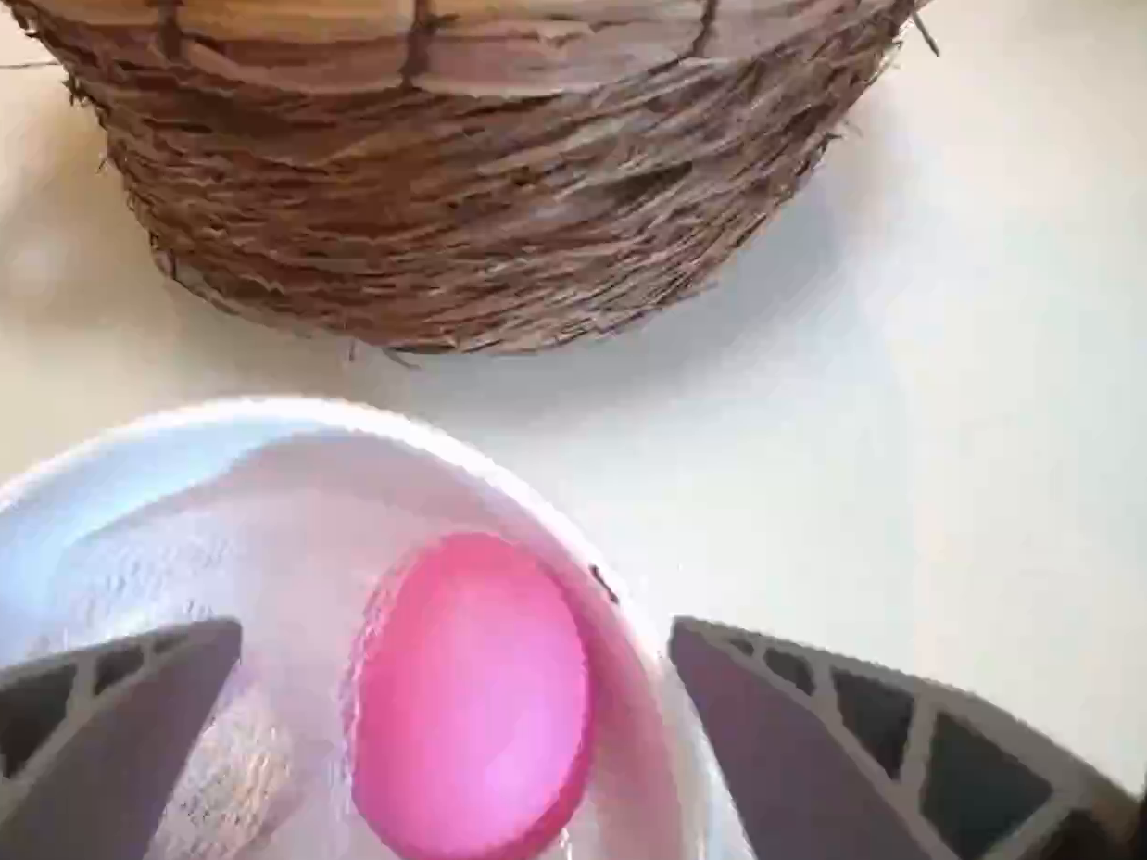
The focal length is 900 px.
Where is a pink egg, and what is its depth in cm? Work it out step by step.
Location: (473, 709)
Endpoints: (352, 699), (596, 712)
Apparent size = √((596 − 352)² + (712 − 699)²) = 244 px
Real size ≈ 3.6 cm
Depth = focal length × real size / apparent size = 900 × 3.6 / 244 = 13.3 cm
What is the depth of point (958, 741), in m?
0.079
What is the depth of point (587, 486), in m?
0.207
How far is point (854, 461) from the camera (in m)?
0.209
